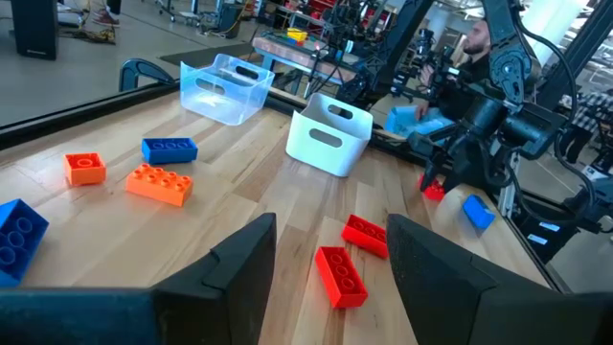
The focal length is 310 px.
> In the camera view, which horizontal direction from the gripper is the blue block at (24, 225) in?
left
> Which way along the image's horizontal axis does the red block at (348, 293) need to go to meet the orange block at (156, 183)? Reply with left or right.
left
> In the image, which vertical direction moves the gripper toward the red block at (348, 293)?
down
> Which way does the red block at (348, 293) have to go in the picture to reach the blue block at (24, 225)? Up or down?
up
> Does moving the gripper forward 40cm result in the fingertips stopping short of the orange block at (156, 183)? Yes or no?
no
